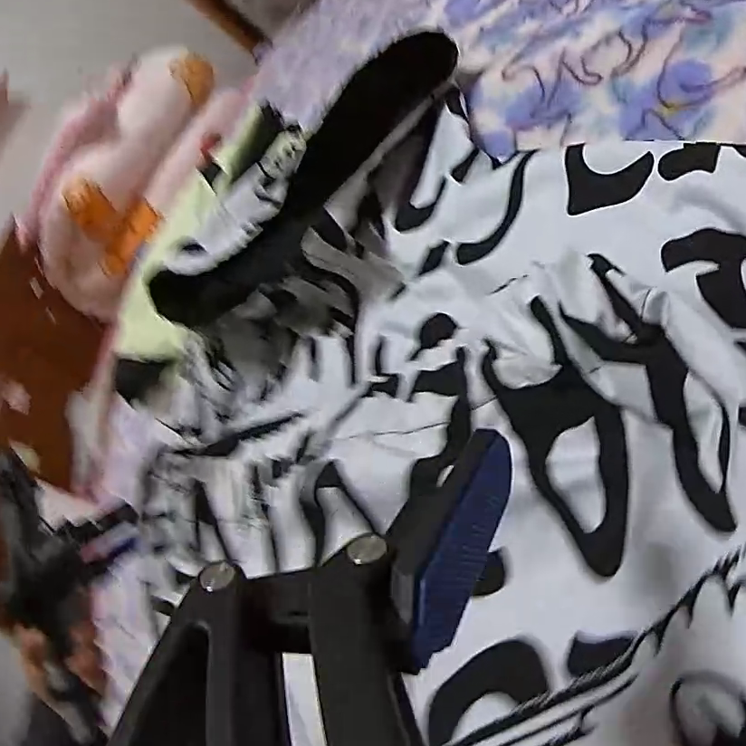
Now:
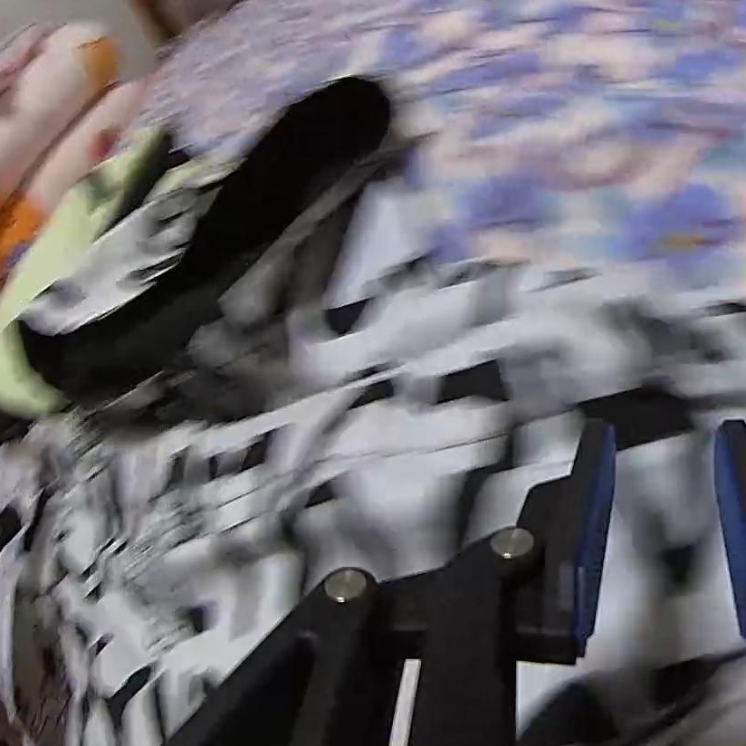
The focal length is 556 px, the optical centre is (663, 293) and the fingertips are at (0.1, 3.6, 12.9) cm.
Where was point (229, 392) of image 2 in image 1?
[336, 287]
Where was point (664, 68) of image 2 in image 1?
out of view
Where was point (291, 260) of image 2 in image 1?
[366, 182]
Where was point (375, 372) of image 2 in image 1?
[444, 244]
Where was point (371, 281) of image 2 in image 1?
[444, 177]
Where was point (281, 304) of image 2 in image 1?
[367, 212]
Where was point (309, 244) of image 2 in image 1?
[384, 167]
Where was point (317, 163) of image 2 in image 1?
[395, 102]
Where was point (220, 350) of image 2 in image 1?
[325, 252]
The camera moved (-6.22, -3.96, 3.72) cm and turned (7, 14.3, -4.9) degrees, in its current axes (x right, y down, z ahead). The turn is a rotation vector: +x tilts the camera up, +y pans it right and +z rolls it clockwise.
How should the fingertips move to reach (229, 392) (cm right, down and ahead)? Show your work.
Same point in image 1: (336, 287)
Lens distortion: too large to triangulate
Estimated depth ≈ 21.4 cm
Right of the camera ≈ -21.9 cm
Down from the camera ≈ 5.0 cm
Offset = (right, down, depth) − fingertips = (-21.9, 5.0, 21.4) − (0.1, 3.6, 12.9) = (-22.0, 1.4, 8.5) cm
Between the fingers? no
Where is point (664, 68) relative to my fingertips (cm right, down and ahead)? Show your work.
Same point in image 1: out of view, so can't triangulate
Estimated depth ≈ 30.1 cm
Right of the camera ≈ 0.0 cm
Down from the camera ≈ -12.9 cm
Offset = (right, down, depth) − fingertips = (0.0, -12.9, 30.1) − (0.1, 3.6, 12.9) = (-0.1, -16.5, 17.2) cm
Between the fingers? no
